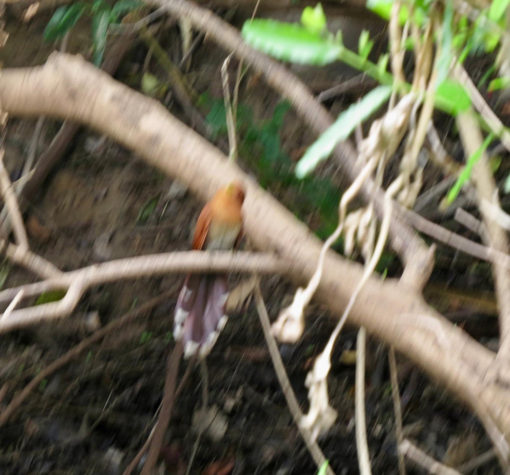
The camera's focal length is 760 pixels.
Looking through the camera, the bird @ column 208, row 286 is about 43.0 in away.
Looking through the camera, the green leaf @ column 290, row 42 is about 31.5 in away.
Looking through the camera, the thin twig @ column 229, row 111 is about 40.3 in away.
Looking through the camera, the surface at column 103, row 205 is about 56.4 in away.
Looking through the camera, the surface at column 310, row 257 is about 36.7 in away.
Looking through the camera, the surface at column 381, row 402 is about 51.9 in away.
